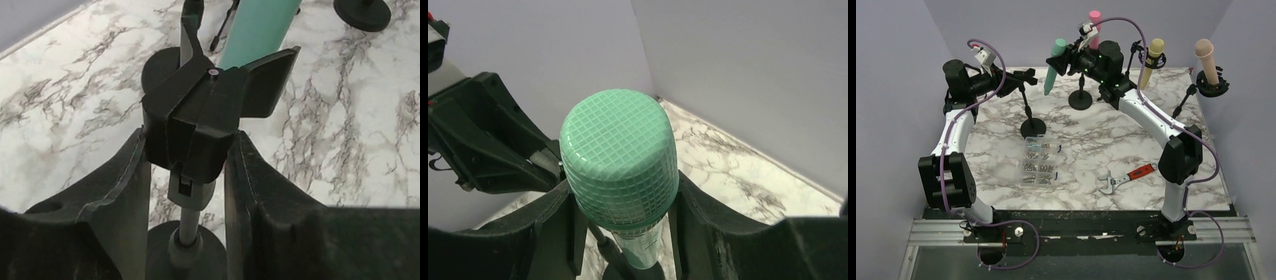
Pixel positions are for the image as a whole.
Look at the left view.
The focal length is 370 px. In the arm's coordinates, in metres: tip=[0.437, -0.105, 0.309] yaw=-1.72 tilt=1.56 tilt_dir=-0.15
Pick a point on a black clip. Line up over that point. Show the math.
Black clip: pixel (198, 113)
Where the gripper would land: (194, 140)
Offset right in the image: about -0.001 m
Offset up in the image: about -0.006 m (measured parallel to the ground, though from here the point appears above the landing spot)
Image right, in the arm's axes = (cos(yaw), sin(yaw)) = (cos(-1.72), sin(-1.72)) = (-0.149, -0.989)
Image up, in the arm's axes = (-sin(yaw), cos(yaw)) = (0.989, -0.149)
Move = offset right * image right + offset up * image up = -0.001 * (-0.149, -0.989) + (-0.006) * (0.989, -0.149) = (-0.006, 0.002) m
Target = tip + move = (0.437, -0.105) + (-0.006, 0.002) = (0.431, -0.103) m
Distance to move = sqrt((-0.006)^2 + 0.002^2) = 0.006 m
Lined up before the move (within 0.02 m)? 0.006 < 0.02, so yes
